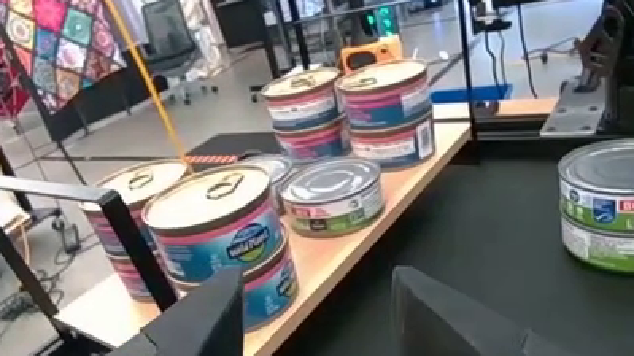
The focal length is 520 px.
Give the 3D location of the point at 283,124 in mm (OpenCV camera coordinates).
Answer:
(-36, -55, 538)

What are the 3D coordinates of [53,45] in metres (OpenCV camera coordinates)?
(-2.743, -1.380, 5.187)

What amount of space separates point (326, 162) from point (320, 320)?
5.45 inches

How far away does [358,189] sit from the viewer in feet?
1.333

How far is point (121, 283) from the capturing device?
0.422 metres

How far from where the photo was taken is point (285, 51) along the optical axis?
4704 mm

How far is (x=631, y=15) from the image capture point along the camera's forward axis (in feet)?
1.491

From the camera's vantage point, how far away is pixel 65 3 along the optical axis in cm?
527.1

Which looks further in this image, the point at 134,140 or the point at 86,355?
the point at 134,140

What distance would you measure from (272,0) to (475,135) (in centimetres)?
423.7

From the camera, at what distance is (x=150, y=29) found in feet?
18.097

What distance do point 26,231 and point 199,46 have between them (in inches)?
125.90

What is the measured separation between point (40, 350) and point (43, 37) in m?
5.588

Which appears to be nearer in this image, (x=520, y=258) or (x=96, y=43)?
(x=520, y=258)

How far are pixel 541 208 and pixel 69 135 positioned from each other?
18.201 feet

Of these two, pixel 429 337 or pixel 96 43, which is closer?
pixel 429 337

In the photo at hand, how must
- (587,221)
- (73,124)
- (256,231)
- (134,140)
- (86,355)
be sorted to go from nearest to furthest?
(256,231) → (587,221) → (86,355) → (134,140) → (73,124)

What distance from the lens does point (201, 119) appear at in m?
4.490

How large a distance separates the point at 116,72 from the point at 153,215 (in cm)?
585.3

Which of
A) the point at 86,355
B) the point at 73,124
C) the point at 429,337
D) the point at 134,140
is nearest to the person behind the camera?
the point at 429,337

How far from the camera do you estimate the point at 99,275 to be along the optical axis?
229.7 centimetres

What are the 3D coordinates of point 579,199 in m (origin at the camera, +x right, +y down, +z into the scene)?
(0.180, 0.015, 0.371)

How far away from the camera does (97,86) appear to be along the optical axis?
17.811 ft
